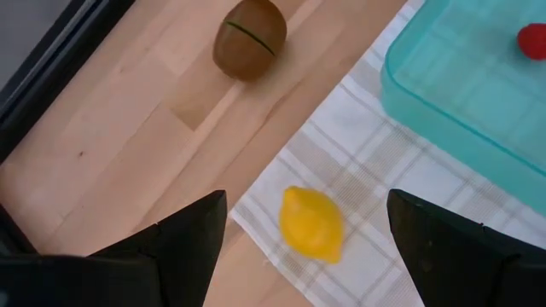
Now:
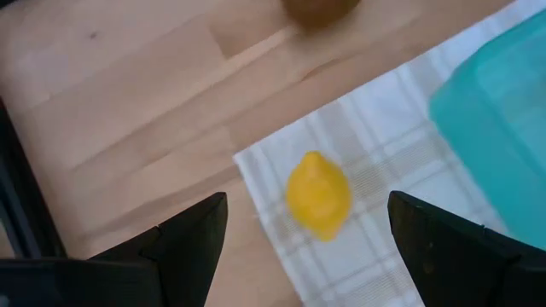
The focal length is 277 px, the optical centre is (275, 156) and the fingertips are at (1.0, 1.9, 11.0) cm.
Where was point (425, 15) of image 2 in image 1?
[348, 26]
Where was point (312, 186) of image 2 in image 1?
[300, 219]
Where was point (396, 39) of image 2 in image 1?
[330, 57]
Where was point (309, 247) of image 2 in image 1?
[325, 273]
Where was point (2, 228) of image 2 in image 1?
out of view
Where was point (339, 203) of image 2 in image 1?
[331, 225]
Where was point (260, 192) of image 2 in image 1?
[262, 238]
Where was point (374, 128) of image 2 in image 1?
[341, 142]
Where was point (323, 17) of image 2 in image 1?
[258, 67]
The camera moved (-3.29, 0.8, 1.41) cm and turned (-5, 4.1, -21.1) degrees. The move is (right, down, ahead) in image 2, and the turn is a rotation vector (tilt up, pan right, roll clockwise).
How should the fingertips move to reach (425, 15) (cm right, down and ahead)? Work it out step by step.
Match in image 1: (348, 26)
Lens distortion: small
Without the rotation = (348, 26) rotated by (5, -4.1, 21.1) degrees = (377, 32)
Shift in x = 377 - 425 = -48 px
Pixels from centre = 377 - 275 = 102 px
Depth = (focal length * move right - pixels from centre * move ahead) / shift = (277 * (-3.29) - 102 * 1.41) / (-48) = (-911.33 - 143.82) / (-48) = -1055.15 / (-48) = 22.0 cm
Right of the camera ~ 12.0 cm
Down from the camera ~ -11.3 cm
Offset = (right, down, depth) - fingertips = (12.0, -11.3, 22.0) - (1.0, 1.9, 11.0) = (11.0, -13.2, 11.0) cm
Between the fingers? no
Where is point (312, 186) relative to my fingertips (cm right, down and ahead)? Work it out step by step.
Match in image 1: (300, 219)
Lens distortion: small
Without the rotation = (300, 219) rotated by (5, -4.1, 21.1) degrees = (261, 196)
Shift in x = 261 - 312 = -51 px
Pixels from centre = 261 - 275 = -14 px
Depth = (focal length * move right - pixels from centre * move ahead) / shift = (277 * (-3.29) - (-14) * 1.41) / (-51) = (-911.33 - (-19.74)) / (-51) = -891.59 / (-51) = 17.5 cm
Right of the camera = (x - centre x) * depth / focal length = (312 - 275) * 17.5 / 277 = 2.3 cm
Down from the camera = (y - centre y) * depth / focal length = (186 - 156) * 17.5 / 277 = 1.9 cm
Offset = (right, down, depth) - fingertips = (2.3, 1.9, 17.5) - (1.0, 1.9, 11.0) = (1.3, 0.0, 6.5) cm
Between the fingers? no
